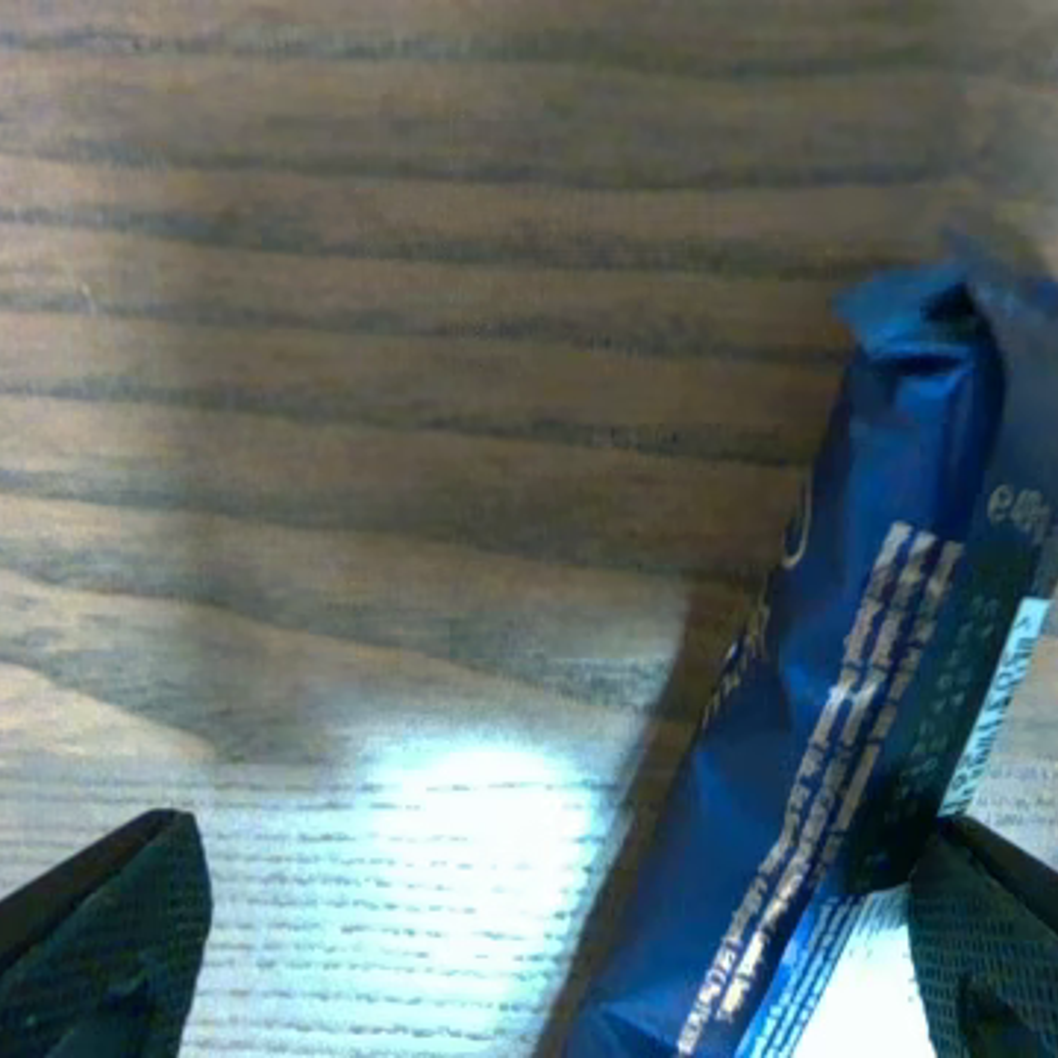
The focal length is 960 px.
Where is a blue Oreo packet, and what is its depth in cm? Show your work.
Position in the image: (933, 533)
Edge pixels: (745, 630), (996, 723)
Apparent span = √((996 − 745)² + (723 − 630)²) = 268 px
True span ≈ 2.6 cm
Depth = focal length × true span / apparent span = 960 × 2.6 / 268 = 9.3 cm
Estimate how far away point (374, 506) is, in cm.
11.6
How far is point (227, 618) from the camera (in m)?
0.120
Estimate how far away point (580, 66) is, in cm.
10.6
